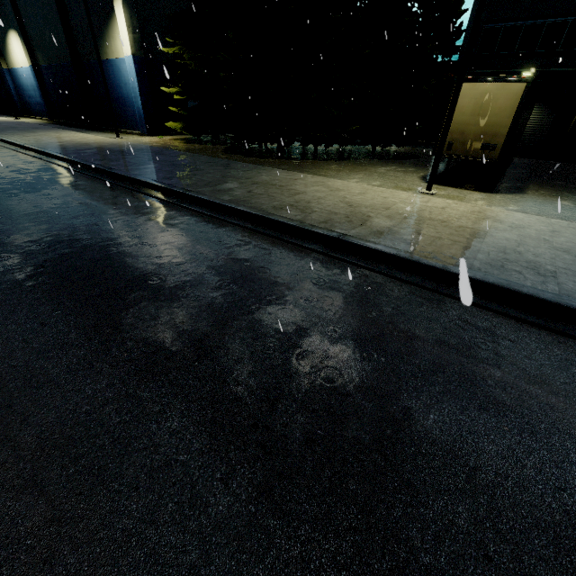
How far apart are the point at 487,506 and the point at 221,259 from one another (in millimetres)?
4984

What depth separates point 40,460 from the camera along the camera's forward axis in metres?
2.41

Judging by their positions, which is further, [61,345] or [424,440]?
[61,345]

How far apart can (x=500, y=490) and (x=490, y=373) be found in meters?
1.40

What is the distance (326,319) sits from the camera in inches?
165

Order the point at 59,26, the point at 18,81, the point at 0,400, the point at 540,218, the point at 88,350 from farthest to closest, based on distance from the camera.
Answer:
the point at 18,81
the point at 59,26
the point at 540,218
the point at 88,350
the point at 0,400

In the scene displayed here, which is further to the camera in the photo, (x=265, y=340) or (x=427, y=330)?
(x=427, y=330)

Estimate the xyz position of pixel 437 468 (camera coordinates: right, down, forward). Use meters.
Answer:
(1.29, 1.55, 2.48)

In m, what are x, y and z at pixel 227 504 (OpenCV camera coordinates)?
(-0.46, 1.65, 2.20)

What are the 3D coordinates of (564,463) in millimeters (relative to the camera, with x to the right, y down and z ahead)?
(2449, 1557, 2549)

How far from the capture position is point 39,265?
5176 mm

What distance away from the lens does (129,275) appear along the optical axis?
500 cm

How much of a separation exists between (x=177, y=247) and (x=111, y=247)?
1.32 meters

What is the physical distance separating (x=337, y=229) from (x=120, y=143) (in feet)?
59.0

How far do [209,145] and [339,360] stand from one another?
20759 millimetres

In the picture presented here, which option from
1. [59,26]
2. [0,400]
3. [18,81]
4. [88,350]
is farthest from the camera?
[18,81]

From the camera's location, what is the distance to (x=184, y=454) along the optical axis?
249 cm

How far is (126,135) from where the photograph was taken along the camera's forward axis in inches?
944

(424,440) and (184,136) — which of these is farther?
(184,136)

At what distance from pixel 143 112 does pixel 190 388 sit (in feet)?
87.9

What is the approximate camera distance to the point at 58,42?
26750mm

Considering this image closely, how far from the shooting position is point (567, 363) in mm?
3605

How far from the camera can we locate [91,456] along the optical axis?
2.45 m
